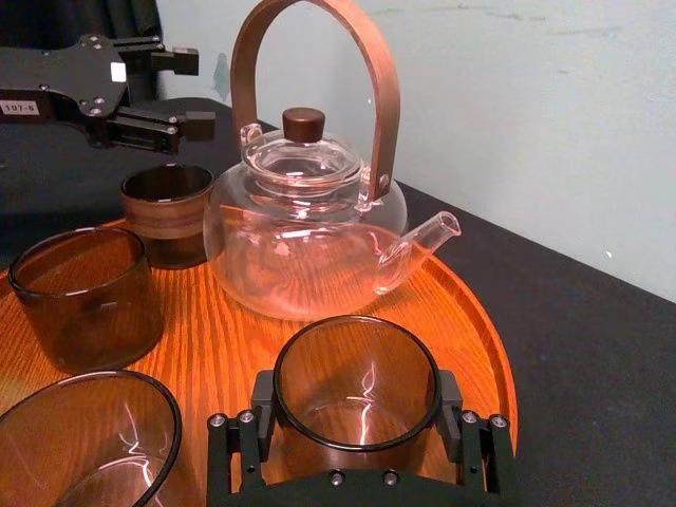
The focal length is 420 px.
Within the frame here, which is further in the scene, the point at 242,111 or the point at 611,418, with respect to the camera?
the point at 242,111

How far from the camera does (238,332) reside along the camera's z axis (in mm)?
268

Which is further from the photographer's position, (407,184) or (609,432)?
(407,184)

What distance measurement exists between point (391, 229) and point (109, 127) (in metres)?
0.184

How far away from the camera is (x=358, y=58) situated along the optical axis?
0.482 m

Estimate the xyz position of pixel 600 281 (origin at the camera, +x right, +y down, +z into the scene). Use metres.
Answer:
(0.215, 0.018, 0.341)

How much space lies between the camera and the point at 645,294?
0.329 meters

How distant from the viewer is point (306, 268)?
25.3cm

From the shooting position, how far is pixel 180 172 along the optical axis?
33.8cm

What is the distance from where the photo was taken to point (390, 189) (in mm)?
274

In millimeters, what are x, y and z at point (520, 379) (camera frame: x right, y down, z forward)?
(109, 73, 251)

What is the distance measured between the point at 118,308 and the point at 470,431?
18.6 cm

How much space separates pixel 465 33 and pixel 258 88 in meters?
0.370

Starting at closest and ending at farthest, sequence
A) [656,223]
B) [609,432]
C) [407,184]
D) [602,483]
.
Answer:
1. [602,483]
2. [609,432]
3. [656,223]
4. [407,184]

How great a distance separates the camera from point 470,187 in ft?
1.422

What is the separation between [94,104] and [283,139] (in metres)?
0.115

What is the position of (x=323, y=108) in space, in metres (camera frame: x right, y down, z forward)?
(-0.022, -0.203, 0.555)

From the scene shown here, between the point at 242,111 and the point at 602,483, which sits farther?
the point at 242,111

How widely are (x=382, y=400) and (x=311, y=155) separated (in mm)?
153

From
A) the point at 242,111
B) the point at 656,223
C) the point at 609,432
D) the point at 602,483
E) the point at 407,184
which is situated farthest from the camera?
the point at 407,184

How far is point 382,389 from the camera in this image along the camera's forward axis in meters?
0.197

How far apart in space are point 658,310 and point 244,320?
0.308m

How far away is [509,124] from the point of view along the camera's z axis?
1.241ft
